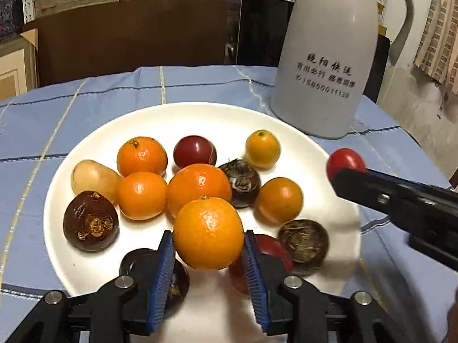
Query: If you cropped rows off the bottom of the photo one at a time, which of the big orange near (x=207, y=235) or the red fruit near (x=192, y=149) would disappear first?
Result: the big orange
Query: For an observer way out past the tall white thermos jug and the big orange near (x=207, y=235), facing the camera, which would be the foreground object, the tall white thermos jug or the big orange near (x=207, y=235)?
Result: the tall white thermos jug
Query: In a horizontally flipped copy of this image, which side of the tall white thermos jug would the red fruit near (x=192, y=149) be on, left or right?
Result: right
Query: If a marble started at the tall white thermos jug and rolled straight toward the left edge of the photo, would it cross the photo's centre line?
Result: yes
